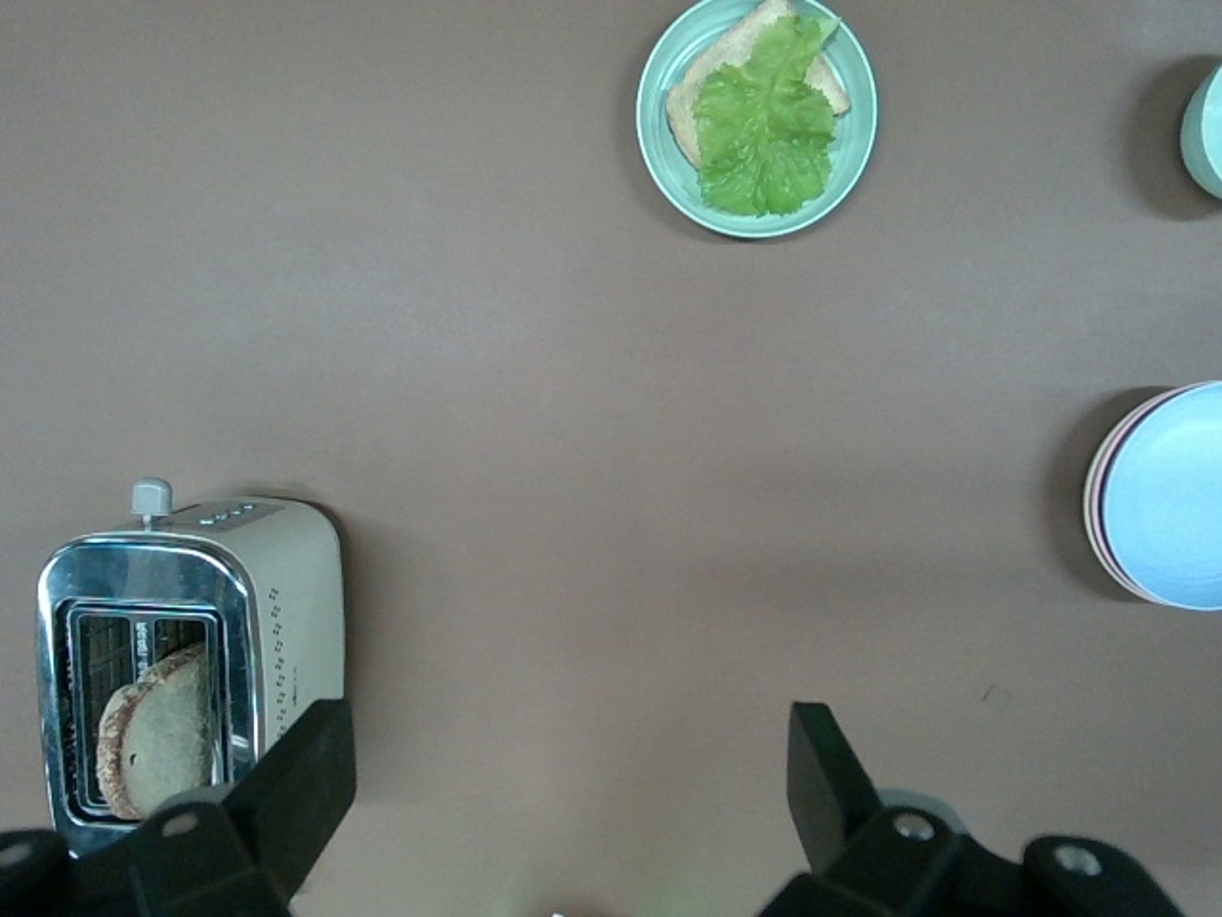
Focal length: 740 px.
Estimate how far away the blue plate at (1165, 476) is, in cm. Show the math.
Real span ≈ 17.0 cm
Opposite edges: (1161, 404), (1161, 600)
Span in the image = 600 - 404 = 196 px
Distance from the camera = focal length × real span / span in the image = 740 × 17.0 / 196 = 64.2 cm
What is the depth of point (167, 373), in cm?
65.7
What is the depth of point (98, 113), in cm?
62.8
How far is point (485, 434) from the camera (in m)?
0.663
